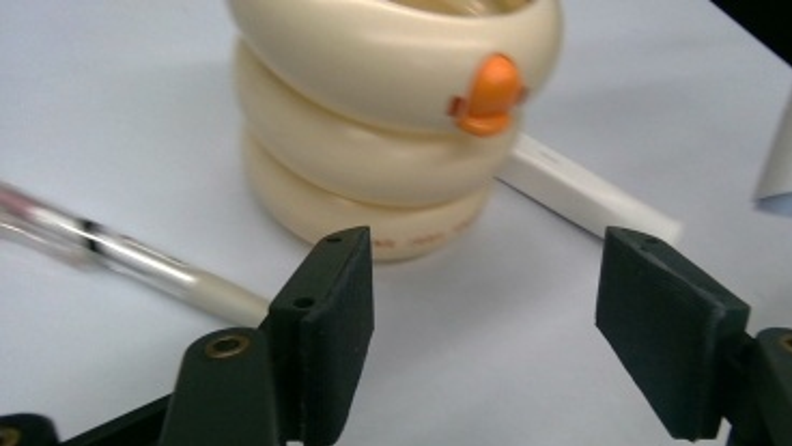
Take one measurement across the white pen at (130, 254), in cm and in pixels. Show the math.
Real size ~ 1.1 cm
Opposite edges: (122, 273), (136, 241)
Size in the image = sqrt((136 - 122)**2 + (273 - 241)**2) = 35 px
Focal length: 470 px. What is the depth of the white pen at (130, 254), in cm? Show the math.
Distance from the camera = focal length * real size / size in the image = 470 * 1.1 / 35 = 14.8 cm
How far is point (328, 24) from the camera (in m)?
0.109
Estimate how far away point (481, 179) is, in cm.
15.9
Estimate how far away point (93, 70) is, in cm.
19.9
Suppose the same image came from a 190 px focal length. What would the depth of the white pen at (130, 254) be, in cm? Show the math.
Distance from the camera = focal length * real size / size in the image = 190 * 1.1 / 35 = 6.0 cm
